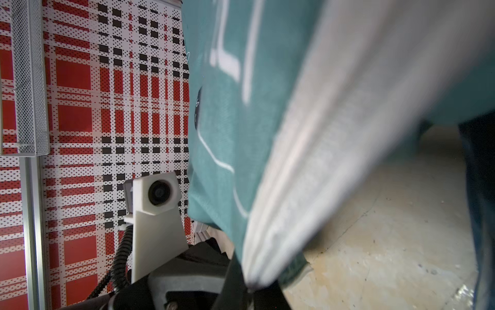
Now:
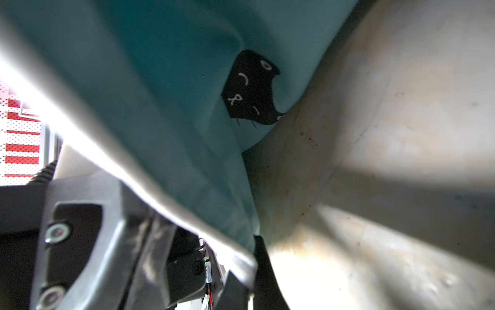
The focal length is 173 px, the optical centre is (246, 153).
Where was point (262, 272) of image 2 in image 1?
on the gripper
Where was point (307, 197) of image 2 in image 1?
[325, 243]
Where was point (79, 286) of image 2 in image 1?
out of view
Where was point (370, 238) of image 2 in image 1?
[373, 279]
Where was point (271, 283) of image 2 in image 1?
on the gripper
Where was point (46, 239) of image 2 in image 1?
out of view
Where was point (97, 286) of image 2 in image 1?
out of view
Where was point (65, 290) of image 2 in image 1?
out of view
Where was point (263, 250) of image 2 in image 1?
on the gripper
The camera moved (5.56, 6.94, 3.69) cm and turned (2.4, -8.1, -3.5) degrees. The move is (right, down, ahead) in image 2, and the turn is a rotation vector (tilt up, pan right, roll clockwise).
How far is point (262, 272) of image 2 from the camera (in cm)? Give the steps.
Same point in image 1: it moves with the camera, so can't triangulate
Estimated depth ≈ 6.9 cm
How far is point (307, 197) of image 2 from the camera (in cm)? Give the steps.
Same point in image 1: (325, 243)
Lens distortion: small, but non-square pixels can throw off triangulation
Estimated depth ≈ 12.5 cm
